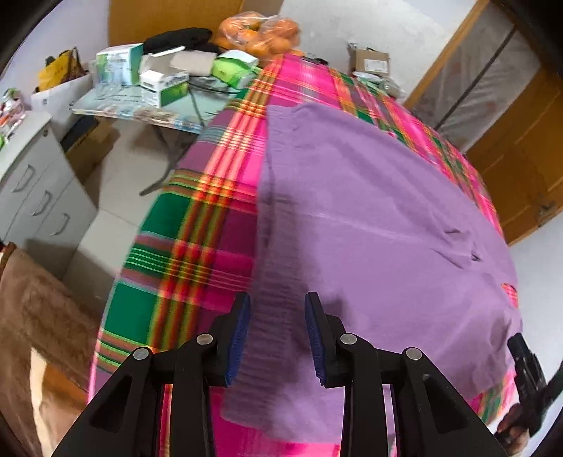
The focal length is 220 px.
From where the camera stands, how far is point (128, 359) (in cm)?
5.7

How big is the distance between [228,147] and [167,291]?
139 mm

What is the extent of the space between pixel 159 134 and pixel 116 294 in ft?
2.15

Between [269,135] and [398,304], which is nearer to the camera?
[398,304]

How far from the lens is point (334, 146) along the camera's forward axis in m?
0.21

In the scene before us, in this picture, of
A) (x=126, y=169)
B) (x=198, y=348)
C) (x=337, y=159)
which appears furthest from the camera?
(x=126, y=169)

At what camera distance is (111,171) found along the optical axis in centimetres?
83.7

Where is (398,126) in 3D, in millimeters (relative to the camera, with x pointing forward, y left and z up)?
(344, -237, 231)

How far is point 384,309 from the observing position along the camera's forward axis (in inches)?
6.03

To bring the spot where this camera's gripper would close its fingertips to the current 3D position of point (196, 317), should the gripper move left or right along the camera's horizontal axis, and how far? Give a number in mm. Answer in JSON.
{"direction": "left", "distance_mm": 53}

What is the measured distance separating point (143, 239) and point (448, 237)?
0.30 meters

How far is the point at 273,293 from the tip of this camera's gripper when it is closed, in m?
0.008

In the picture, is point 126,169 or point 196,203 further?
point 126,169

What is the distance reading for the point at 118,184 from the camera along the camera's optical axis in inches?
32.41

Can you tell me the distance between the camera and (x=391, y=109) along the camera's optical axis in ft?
1.27

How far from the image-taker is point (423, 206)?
0.21 metres

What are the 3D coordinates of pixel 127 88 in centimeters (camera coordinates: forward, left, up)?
(36.1, 41.2, 41.3)

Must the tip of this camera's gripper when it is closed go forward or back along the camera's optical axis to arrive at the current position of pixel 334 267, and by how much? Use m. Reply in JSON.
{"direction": "forward", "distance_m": 0.026}

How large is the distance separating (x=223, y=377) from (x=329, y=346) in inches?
1.64

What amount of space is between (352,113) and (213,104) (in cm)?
30.4

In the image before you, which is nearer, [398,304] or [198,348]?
[198,348]

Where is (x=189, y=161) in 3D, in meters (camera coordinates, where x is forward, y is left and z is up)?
(0.169, 0.080, 0.070)

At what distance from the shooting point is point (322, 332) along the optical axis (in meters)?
0.08

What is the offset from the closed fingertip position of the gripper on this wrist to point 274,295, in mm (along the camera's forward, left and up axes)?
(6, 4, 0)

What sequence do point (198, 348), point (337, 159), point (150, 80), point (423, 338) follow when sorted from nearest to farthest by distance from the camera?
1. point (198, 348)
2. point (423, 338)
3. point (337, 159)
4. point (150, 80)

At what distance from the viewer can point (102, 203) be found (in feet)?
2.50

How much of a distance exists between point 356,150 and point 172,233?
206 mm
